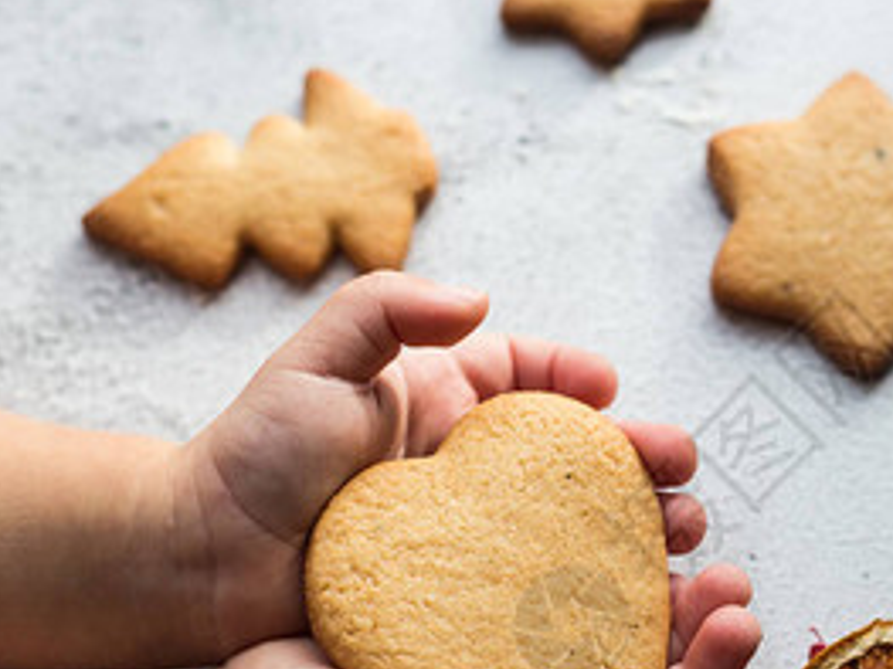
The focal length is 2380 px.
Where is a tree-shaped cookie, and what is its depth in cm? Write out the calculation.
Location: (280, 191)
Edges: (89, 232), (432, 157)
Span in the image = sqrt((432 - 89)^2 + (232 - 157)^2) = 351 px
True span ≈ 7.6 cm
Distance = focal length * true span / span in the image = 2380 * 7.6 / 351 = 51.5 cm
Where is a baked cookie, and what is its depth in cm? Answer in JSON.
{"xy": [507, 589], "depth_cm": 44.4}
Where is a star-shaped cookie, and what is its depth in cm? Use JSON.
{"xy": [853, 222], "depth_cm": 51.1}
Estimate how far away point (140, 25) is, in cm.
54.6
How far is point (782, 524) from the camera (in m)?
0.495
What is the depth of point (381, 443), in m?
0.459
